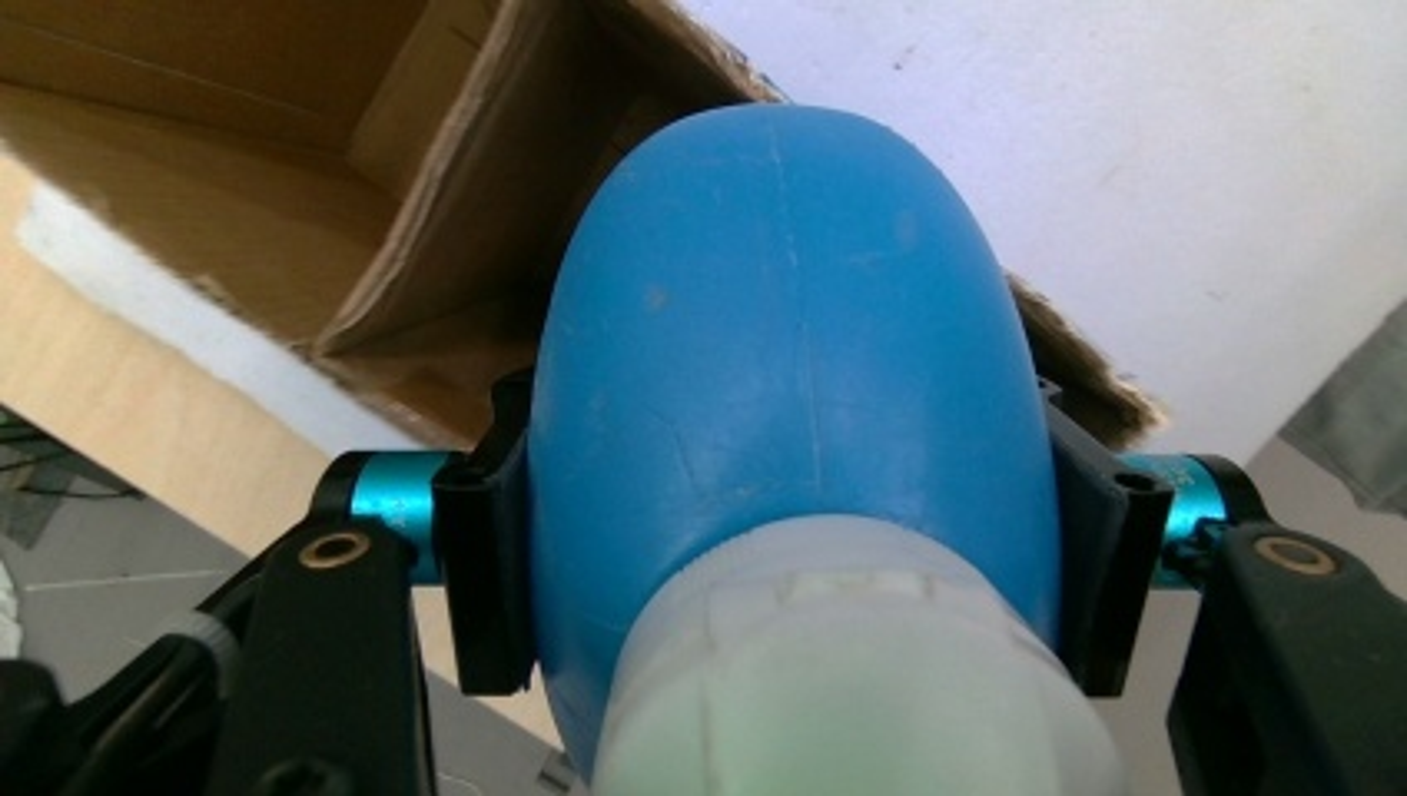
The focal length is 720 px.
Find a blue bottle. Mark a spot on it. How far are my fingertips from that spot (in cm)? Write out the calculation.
Where the fingertips would meet: pixel (768, 410), depth ≈ 11.2 cm
Blue bottle: pixel (794, 399), depth ≈ 7.4 cm
Ahead = object depth - fingertip depth = 7.4 - 11.2 = -3.8 cm
Right of the fingertips ≈ -0.1 cm
Down from the fingertips ≈ -0.2 cm
Distance = √(ahead² + right² + down²) = √((-3.8)² + (-0.1)² + (-0.2)²) = 3.8 cm
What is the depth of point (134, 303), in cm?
32.3
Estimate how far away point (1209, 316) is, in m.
0.295
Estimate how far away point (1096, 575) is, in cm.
8.1
